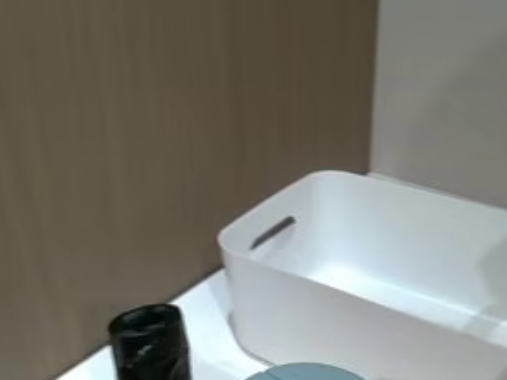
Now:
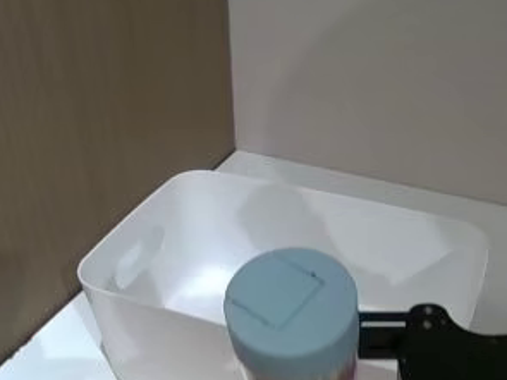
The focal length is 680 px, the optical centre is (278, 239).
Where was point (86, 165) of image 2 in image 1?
[235, 157]
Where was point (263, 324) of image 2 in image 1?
moved
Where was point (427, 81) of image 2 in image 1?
out of view
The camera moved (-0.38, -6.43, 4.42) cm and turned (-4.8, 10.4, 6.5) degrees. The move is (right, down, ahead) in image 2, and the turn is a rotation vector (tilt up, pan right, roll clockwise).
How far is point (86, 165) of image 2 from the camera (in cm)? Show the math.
In image 1: (235, 157)
Lens distortion: small
Without the rotation = (235, 157) rotated by (4.8, -10.4, -6.5) degrees = (94, 108)
Shift in y = 108 - 165 = -57 px
Pixels from centre = 108 - 239 = -131 px
Depth = (focal length * move down - pixels from centre * move ahead) / shift = (680 * (-6.43) - (-131) * 4.42) / (-57) = (-4372.4 - (-579.02)) / (-57) = -3793.38 / (-57) = 66.6 cm
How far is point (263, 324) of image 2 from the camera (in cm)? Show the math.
In image 1: it moved, so can't triangulate
Estimated depth ≈ 24.3 cm
